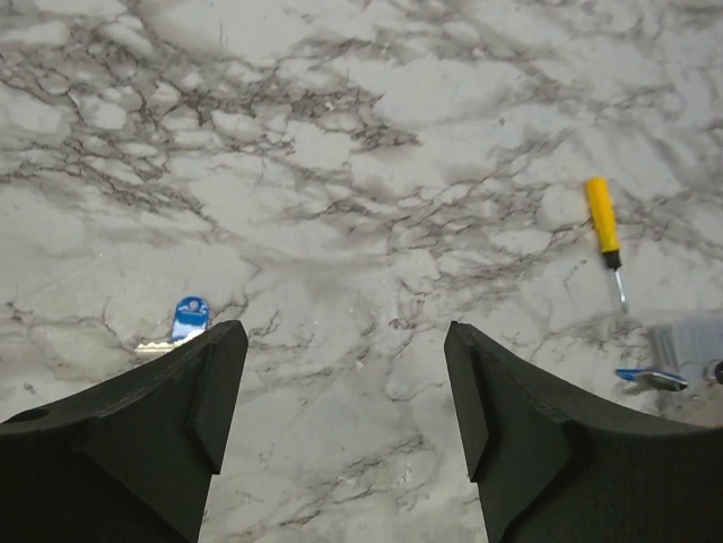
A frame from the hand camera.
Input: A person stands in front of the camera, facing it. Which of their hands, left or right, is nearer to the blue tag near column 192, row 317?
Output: right
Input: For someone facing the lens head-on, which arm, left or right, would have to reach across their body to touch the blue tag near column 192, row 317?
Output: left
